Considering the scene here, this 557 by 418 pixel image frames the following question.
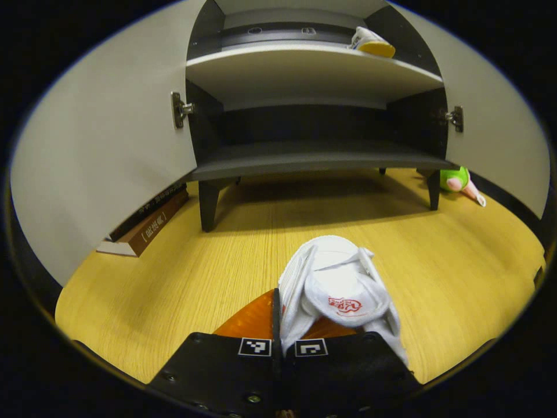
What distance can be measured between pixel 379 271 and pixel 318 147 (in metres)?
0.248

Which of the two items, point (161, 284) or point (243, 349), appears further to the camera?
point (161, 284)

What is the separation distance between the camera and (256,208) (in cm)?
37.4

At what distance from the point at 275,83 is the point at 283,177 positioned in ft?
0.984

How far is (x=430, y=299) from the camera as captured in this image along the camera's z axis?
0.134 metres

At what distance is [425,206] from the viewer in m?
0.304

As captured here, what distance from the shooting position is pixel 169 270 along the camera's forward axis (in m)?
0.230

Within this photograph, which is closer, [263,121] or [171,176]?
[171,176]

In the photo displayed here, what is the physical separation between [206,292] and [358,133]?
52.0 centimetres

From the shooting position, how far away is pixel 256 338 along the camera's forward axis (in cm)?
7.5

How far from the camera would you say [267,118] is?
41.0cm

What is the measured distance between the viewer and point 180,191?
42.9 cm

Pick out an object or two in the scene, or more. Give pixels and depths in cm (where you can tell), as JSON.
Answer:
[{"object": "white fabric shoe", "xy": [339, 290]}, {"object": "grey open cabinet", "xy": [315, 157], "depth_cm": 24.7}]

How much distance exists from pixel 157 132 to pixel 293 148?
22.6cm

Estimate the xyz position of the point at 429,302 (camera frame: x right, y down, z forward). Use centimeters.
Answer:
(16.9, 12.1, 13.1)

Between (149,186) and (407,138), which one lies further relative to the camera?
(407,138)

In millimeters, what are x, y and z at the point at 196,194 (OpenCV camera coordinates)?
(-227, -45, 481)

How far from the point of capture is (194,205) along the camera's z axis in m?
0.425
